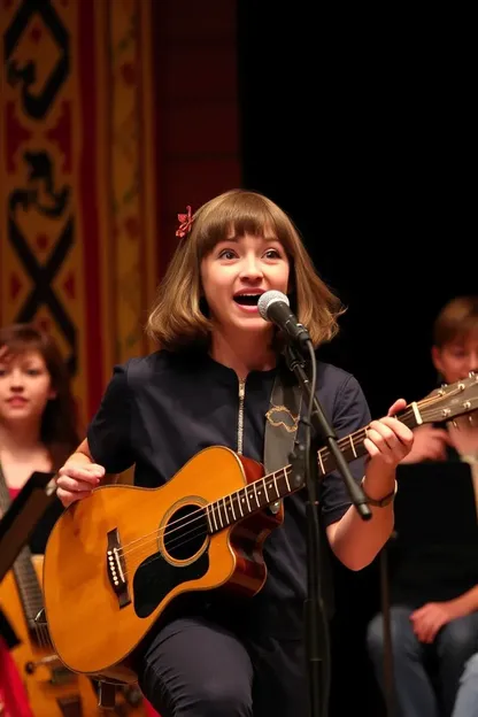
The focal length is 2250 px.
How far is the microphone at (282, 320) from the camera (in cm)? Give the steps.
Opposite edges: (267, 291), (301, 347)
Actual span across the line of sight ≈ 13.7 cm
Span in pixels = √((301 - 267)² + (347 - 291)²) = 66 px
Depth = focal length × actual span / span in pixels = 2250 × 13.7 / 66 = 467.0 cm
